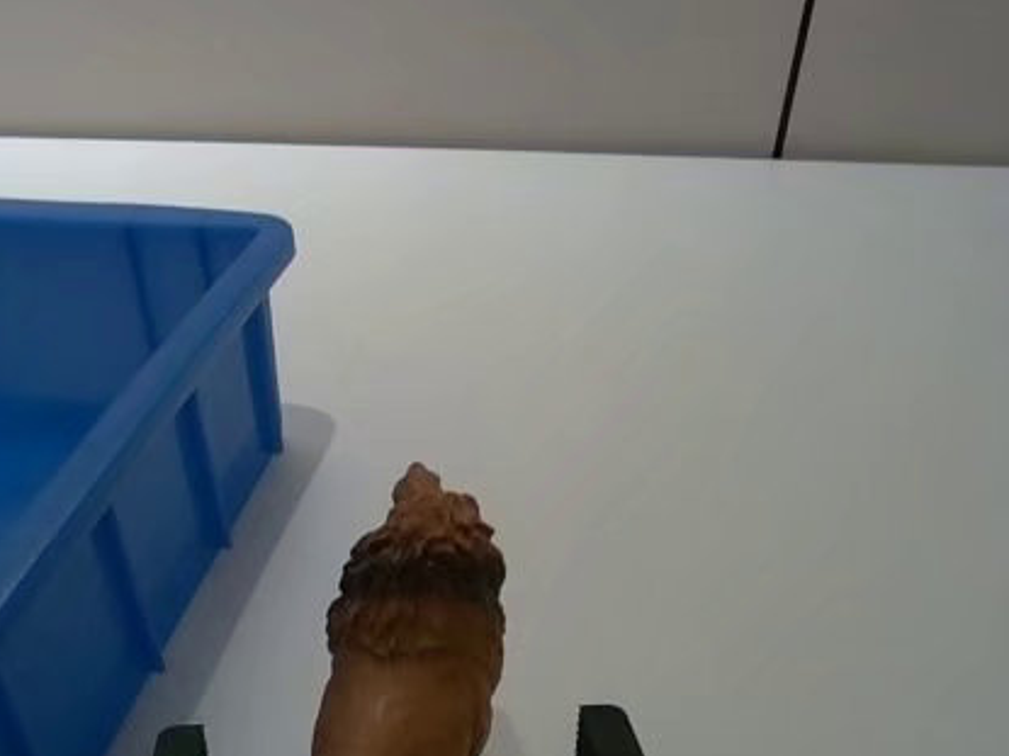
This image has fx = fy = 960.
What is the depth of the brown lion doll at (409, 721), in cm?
18.0
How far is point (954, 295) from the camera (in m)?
0.368
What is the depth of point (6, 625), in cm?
16.1
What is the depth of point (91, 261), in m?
0.295
